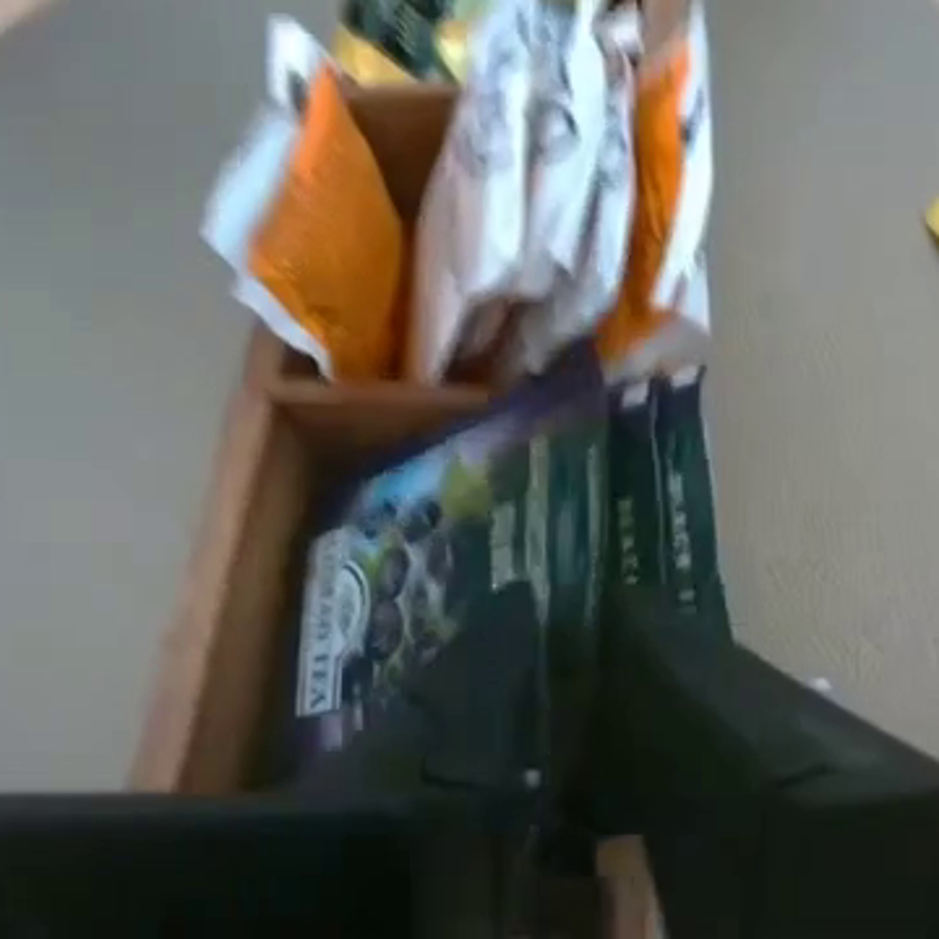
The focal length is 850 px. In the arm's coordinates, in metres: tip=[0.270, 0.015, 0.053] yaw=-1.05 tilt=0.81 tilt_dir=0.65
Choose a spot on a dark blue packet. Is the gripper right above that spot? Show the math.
Dark blue packet: at (455, 588)
Where the gripper would land: (585, 618)
Gap right in the image ≈ -0.019 m
Gap up in the image ≈ 0.007 m
Image right, in the arm's axes = (cos(yaw), sin(yaw)) = (cos(-1.05), sin(-1.05)) = (0.498, -0.867)
Image up, in the arm's axes = (-sin(yaw), cos(yaw)) = (0.867, 0.498)
Move = gap right × image right + gap up × image up = -0.019 × (0.498, -0.867) + 0.007 × (0.867, 0.498) = (-0.003, 0.020) m
Target = tip + move = (0.270, 0.015) + (-0.003, 0.020) = (0.267, 0.035) m
Distance to move = √((-0.003)² + 0.020²) = 0.02022 m
Lined up (within 0.02 m)? 0.02022 ≥ 0.02, so no
